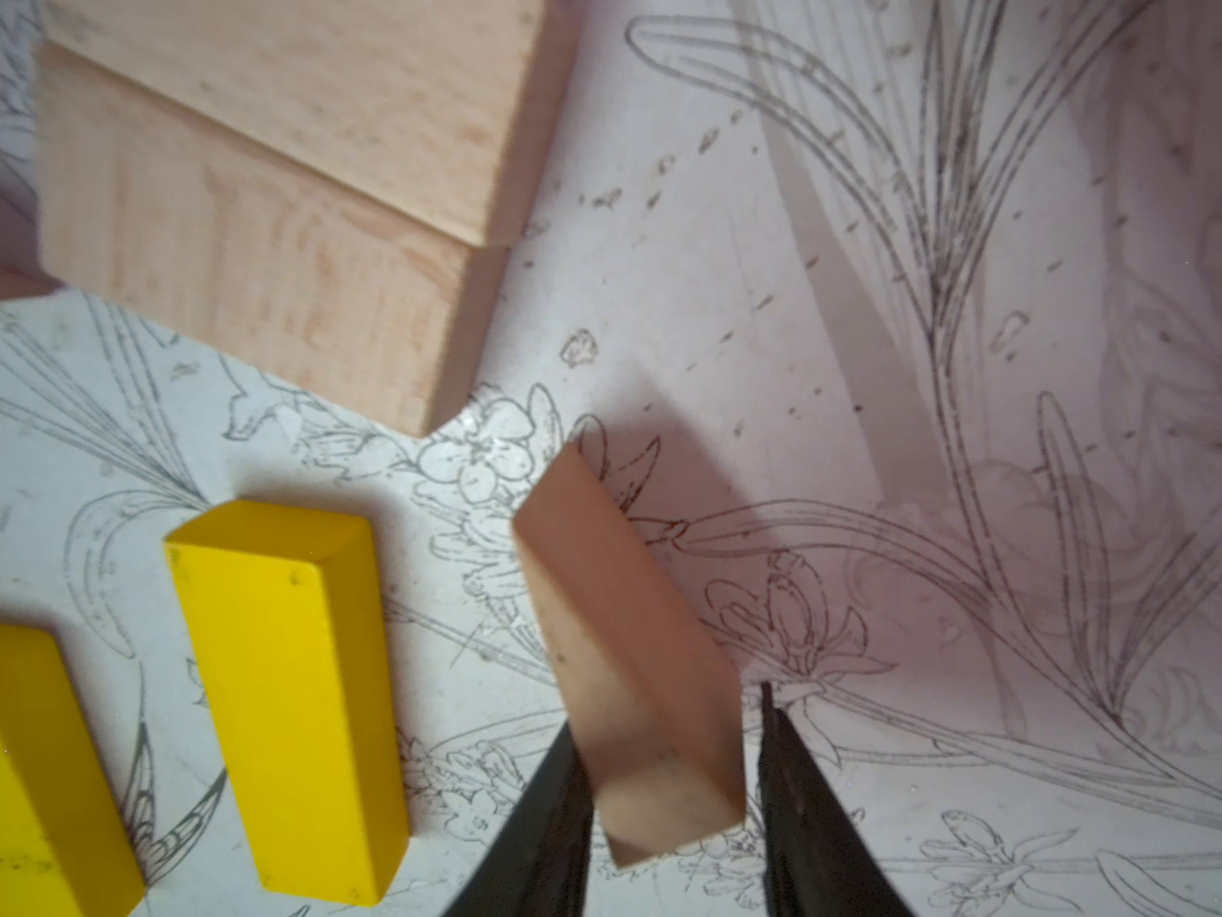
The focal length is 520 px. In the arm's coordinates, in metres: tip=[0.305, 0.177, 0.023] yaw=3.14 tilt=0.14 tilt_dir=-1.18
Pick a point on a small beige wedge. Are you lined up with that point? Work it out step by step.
Small beige wedge: pixel (637, 675)
Spot straight below the gripper: (678, 742)
Offset right in the image ≈ -0.006 m
Offset up in the image ≈ 0.025 m
Image right, in the arm's axes = (cos(yaw), sin(yaw)) = (cos(3.14), sin(3.14)) = (-1.000, 0.002)
Image up, in the arm's axes = (-sin(yaw), cos(yaw)) = (-0.002, -1.000)
Move = offset right × image right + offset up × image up = -0.006 × (-1.000, 0.002) + 0.025 × (-0.002, -1.000) = (0.006, -0.025) m
Goal = tip + move = (0.305, 0.177) + (0.006, -0.025) = (0.311, 0.152) m
Distance to move = √(0.006² + (-0.025)²) = 0.026 m
Lined up (within 0.02 m)? 0.026 ≥ 0.02, so no
